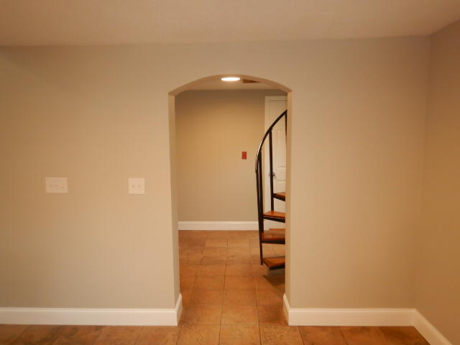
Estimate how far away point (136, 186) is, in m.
2.464
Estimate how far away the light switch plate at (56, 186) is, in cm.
248.8
